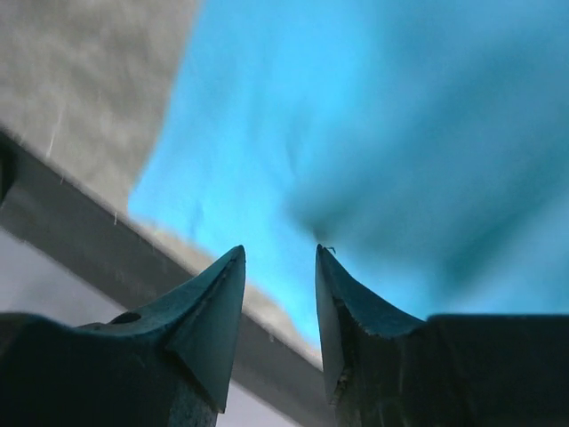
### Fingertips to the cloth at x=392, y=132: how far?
Approx. 6.7 centimeters

